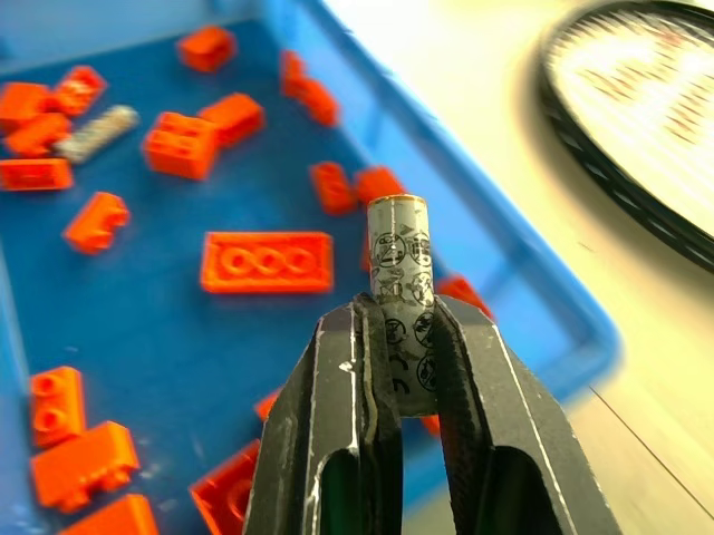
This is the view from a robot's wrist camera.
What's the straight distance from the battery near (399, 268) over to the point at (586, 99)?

Approx. 29.4 cm.

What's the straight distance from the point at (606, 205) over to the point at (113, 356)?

Approx. 28.8 cm.

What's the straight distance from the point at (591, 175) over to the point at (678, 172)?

Approx. 5.6 cm.

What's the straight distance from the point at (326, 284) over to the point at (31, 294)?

Approx. 14.1 cm.

